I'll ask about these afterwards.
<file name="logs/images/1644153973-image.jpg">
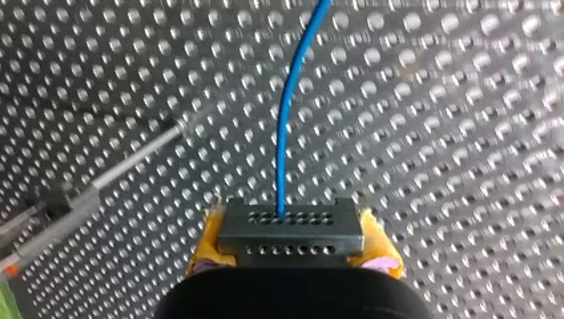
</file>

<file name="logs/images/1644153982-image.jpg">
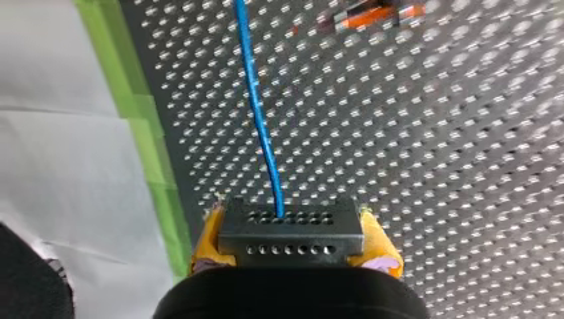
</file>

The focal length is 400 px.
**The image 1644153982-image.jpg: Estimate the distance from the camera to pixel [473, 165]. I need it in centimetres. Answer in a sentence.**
The depth is 33.9 centimeters.

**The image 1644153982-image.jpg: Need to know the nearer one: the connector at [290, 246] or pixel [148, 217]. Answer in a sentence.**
That would be the connector at [290, 246].

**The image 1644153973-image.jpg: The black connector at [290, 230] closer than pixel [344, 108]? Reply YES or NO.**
YES

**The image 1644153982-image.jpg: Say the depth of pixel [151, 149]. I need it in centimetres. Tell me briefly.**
Around 45.0 centimeters.

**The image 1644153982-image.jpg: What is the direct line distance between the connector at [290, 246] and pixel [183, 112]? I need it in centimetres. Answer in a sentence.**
It's about 33.4 centimeters.

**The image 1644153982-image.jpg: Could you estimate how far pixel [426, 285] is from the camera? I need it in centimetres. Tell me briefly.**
About 41.8 centimeters.

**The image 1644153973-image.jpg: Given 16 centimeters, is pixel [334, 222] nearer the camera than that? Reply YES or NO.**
YES

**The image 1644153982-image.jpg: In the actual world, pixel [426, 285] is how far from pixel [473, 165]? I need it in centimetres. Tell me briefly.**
Looks like 14.7 centimeters.

